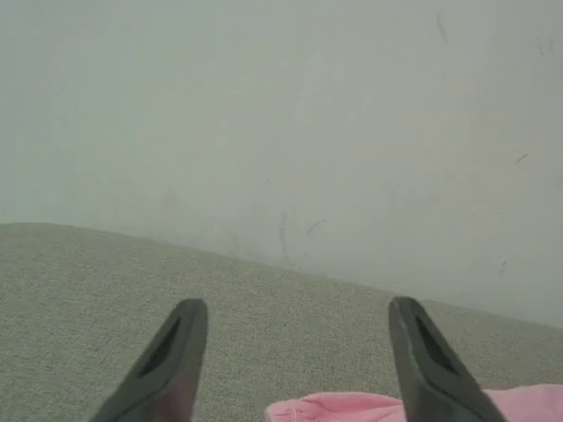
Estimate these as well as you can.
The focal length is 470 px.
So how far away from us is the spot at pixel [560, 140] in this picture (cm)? 46.7
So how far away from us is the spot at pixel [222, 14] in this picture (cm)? 49.3
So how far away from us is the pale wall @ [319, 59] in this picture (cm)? 48.9
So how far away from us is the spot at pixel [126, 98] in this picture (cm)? 54.9
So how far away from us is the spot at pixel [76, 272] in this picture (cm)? 38.7
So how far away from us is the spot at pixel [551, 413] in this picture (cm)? 25.0
